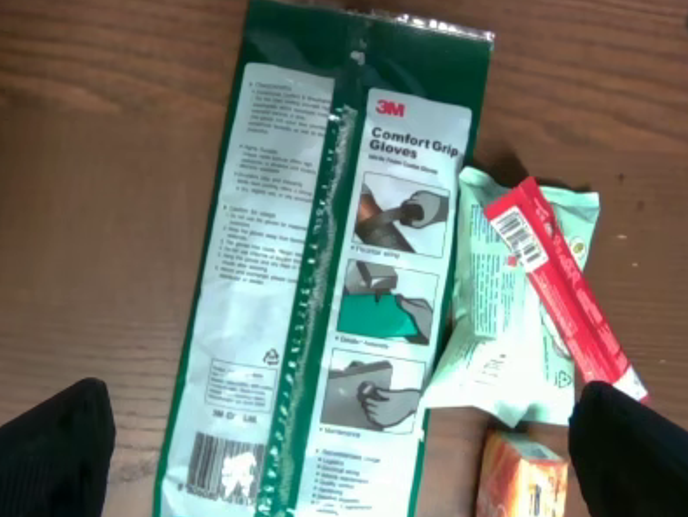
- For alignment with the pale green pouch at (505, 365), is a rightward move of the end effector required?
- Yes
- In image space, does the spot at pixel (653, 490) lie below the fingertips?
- Yes
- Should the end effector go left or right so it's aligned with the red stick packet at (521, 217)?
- Right
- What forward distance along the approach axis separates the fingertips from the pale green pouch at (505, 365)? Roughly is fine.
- 15 centimetres
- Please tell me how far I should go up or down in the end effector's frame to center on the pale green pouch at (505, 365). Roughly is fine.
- Down by 12 centimetres
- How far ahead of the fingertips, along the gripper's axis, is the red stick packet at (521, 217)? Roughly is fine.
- 18 centimetres
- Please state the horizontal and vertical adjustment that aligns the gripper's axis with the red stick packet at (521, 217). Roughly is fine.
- Right by 9 centimetres, down by 6 centimetres
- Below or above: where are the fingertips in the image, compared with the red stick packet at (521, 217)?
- Below
